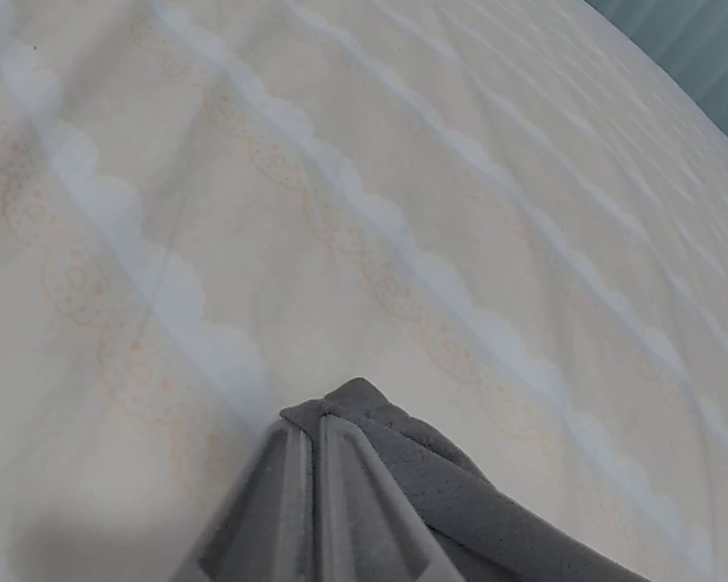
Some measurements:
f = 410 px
depth of pixel x=272, y=283: 11.8 centimeters
lens-to-pixel x=74, y=44 distance: 11.8 centimeters
range to pixel x=350, y=344: 12.1 centimeters
